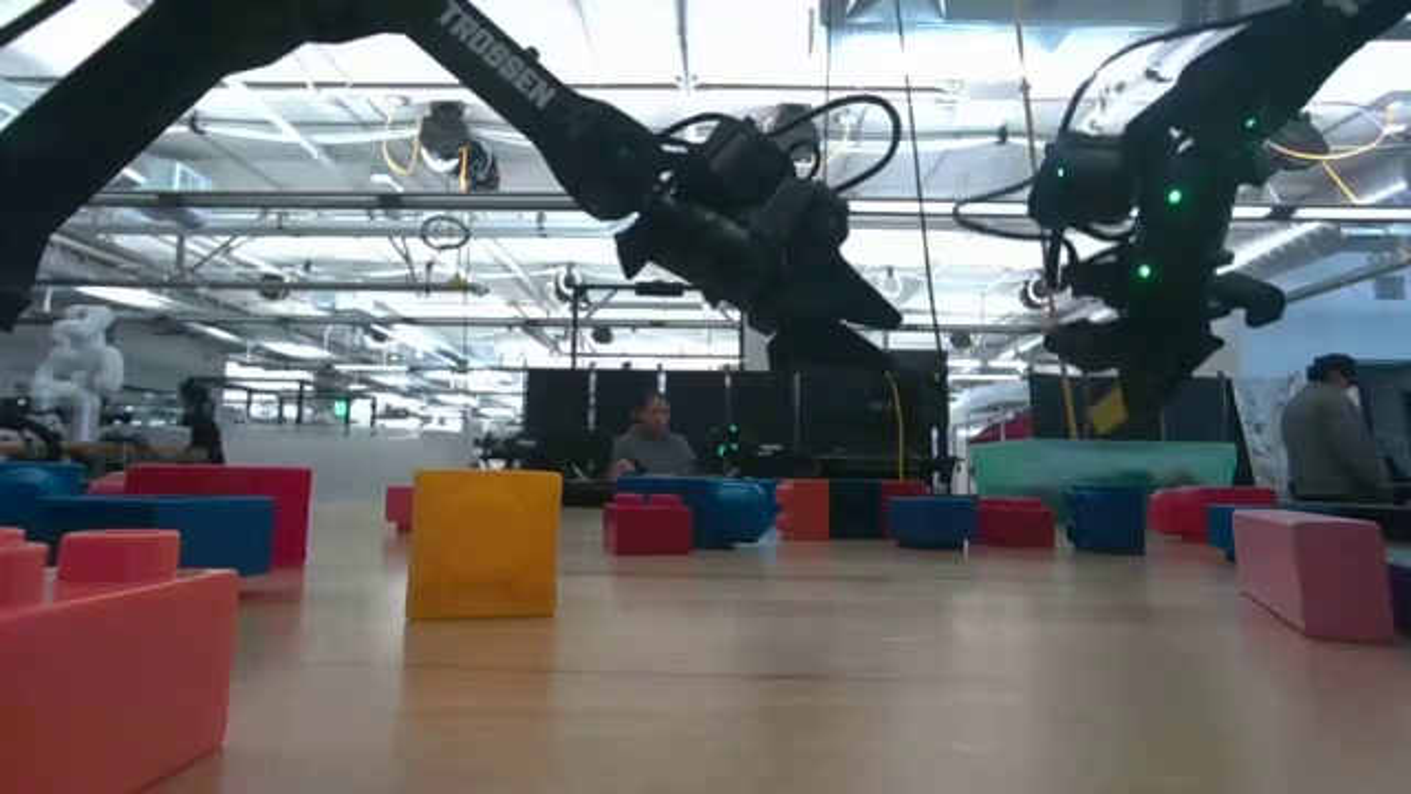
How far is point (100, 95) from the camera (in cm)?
40.9
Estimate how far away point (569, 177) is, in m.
0.530
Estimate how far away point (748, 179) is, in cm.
54.4
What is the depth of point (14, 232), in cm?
39.7
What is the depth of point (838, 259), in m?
0.457
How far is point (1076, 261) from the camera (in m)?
0.581
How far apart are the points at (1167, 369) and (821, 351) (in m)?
0.271
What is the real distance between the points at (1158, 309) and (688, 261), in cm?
35.0
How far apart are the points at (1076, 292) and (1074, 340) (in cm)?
7.0
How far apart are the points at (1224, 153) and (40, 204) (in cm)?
72.7
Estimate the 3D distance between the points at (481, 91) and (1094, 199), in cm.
45.3
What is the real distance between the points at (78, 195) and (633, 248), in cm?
33.6
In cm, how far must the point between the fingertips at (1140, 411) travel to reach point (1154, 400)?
1.5
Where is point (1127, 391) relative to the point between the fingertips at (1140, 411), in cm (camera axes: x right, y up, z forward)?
-1.8, 1.7, -1.1
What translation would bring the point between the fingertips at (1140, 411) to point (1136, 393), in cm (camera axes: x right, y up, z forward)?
-1.6, 1.5, -2.1
